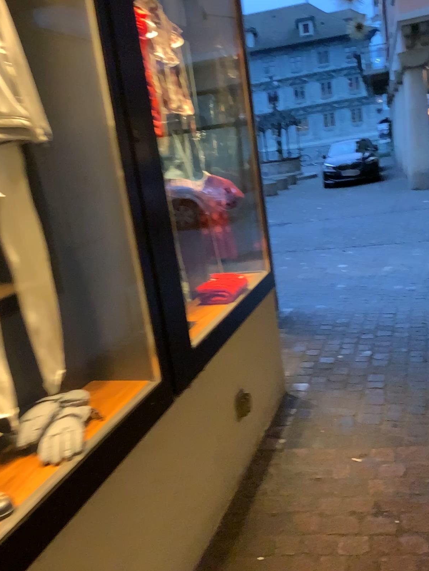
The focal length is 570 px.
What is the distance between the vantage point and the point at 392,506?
2.03 metres

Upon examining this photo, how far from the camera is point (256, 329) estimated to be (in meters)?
2.53

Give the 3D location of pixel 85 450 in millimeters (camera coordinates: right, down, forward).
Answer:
(-308, 392, 1355)

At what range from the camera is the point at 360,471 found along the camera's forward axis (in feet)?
7.44

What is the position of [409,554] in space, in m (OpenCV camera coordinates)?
(0.61, 0.84, 1.79)

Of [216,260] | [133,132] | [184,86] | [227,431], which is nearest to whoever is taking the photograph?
[133,132]

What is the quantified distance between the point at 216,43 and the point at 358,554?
3.26 meters

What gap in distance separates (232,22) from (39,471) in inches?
144

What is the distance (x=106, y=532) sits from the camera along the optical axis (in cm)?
139

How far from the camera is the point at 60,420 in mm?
1445

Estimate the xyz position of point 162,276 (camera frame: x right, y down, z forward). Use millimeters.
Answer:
(-161, -28, 1754)

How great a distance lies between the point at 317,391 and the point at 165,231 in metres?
1.66

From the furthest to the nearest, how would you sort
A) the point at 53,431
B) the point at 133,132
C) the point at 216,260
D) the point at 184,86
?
the point at 216,260 → the point at 184,86 → the point at 133,132 → the point at 53,431

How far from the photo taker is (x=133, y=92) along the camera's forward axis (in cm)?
167

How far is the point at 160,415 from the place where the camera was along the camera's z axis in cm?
173

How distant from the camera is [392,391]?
2.93 meters

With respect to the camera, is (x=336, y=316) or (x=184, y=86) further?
(x=336, y=316)

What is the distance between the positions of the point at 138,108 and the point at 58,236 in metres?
0.46

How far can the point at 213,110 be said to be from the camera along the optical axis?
3.96 metres

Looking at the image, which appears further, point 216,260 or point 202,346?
point 216,260

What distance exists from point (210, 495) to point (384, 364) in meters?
1.63

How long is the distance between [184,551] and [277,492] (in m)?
0.55

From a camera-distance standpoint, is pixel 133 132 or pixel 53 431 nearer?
pixel 53 431
